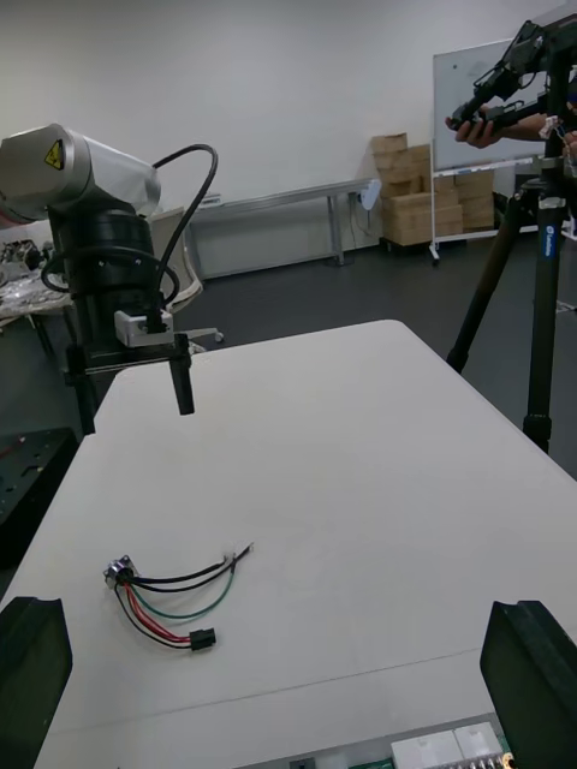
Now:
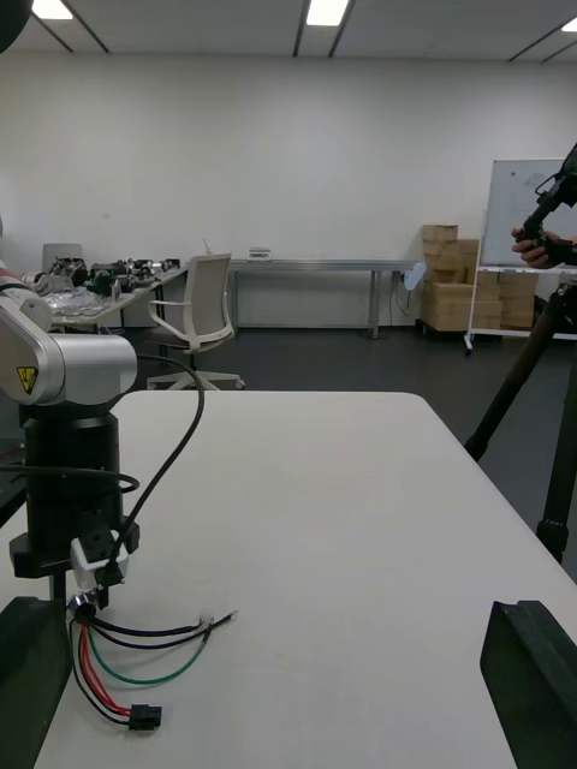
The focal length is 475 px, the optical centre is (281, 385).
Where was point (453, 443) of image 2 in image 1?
[436, 361]
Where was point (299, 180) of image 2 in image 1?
[236, 113]
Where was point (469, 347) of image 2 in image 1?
[436, 257]
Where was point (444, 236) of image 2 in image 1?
[394, 146]
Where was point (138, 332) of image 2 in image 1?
hidden
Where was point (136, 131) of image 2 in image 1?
[52, 88]
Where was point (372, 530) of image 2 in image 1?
[377, 456]
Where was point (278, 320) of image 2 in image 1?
[242, 264]
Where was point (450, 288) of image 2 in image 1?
[408, 200]
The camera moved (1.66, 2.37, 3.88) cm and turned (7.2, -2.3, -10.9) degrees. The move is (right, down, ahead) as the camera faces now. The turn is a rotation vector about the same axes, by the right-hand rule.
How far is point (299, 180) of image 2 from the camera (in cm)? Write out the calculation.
Same point in image 1: (236, 113)
Lens distortion: small
Without the rotation = (236, 113) rotated by (-7.2, 2.3, 10.9) degrees = (301, 186)
Shift in y = 186 - 180 = 6 px, too small to triangulate
Depth by eye ~ 482.1 cm
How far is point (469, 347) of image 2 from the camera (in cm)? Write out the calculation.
Same point in image 1: (436, 257)
Lens distortion: small
Without the rotation = (436, 257) rotated by (-7.2, 2.3, 10.9) degrees = (469, 350)
Shift in y = 350 - 347 = 3 px, too small to triangulate
Depth by eye ~ 462.4 cm
